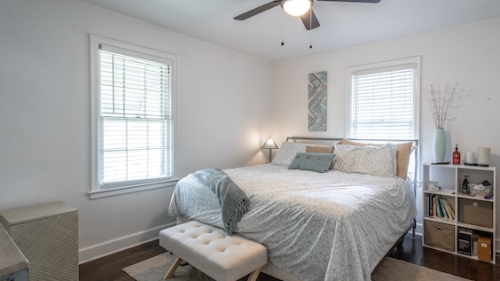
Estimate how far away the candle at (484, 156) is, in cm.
290.0
